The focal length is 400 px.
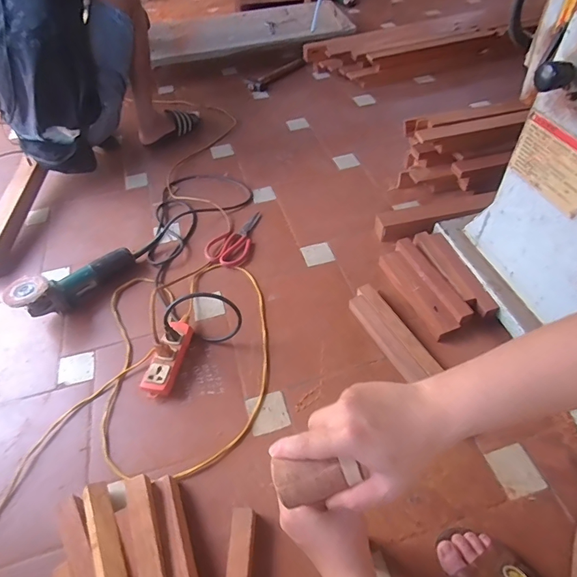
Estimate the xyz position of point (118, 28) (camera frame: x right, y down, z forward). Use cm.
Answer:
(-52.2, -79.6, 121.4)

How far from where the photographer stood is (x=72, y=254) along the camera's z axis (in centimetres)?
113.8

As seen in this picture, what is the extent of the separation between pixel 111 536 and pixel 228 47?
78.46 inches

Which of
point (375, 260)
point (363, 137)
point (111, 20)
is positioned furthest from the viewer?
point (363, 137)

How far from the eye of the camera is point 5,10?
1023 mm

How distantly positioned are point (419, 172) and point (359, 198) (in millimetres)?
195

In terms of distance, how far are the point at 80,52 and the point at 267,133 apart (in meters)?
0.64

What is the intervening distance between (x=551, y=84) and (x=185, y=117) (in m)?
1.29

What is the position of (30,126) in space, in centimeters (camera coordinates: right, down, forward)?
(-75.8, -47.6, 116.5)

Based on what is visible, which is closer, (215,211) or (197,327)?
(197,327)

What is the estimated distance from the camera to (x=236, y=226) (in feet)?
3.75

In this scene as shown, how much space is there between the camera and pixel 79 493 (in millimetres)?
698

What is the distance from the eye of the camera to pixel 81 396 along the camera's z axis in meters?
0.84

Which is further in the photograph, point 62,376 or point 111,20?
point 111,20

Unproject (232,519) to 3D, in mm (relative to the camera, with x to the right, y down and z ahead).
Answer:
(-91, 378, 648)

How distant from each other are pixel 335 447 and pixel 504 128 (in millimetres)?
973

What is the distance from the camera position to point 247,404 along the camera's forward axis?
789mm

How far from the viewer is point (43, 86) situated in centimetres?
110.8

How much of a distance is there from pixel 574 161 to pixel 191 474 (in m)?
0.84

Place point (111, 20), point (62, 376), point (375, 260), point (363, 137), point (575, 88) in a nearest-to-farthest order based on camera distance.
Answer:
point (575, 88) → point (62, 376) → point (375, 260) → point (111, 20) → point (363, 137)

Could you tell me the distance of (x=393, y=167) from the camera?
50.99 inches

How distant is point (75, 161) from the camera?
1268 millimetres

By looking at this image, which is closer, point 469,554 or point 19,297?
point 469,554
